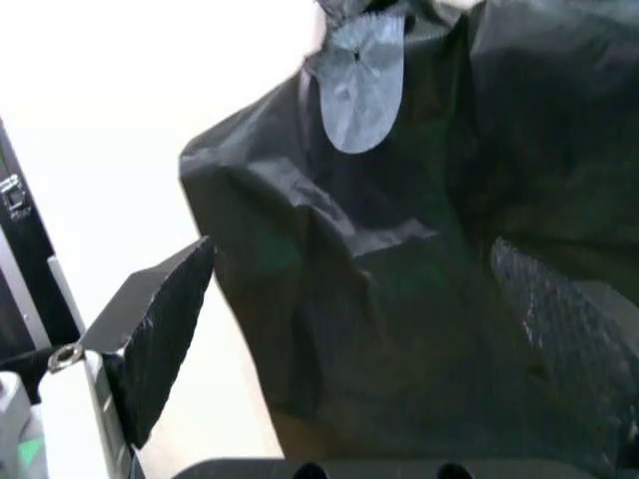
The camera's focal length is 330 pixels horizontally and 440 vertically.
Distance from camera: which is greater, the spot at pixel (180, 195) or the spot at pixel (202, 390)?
the spot at pixel (202, 390)
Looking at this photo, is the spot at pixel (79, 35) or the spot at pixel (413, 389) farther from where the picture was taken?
the spot at pixel (79, 35)
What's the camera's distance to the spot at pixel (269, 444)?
447 millimeters
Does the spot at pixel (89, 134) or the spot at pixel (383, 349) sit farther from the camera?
the spot at pixel (89, 134)
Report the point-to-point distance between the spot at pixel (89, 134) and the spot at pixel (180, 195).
160 millimeters
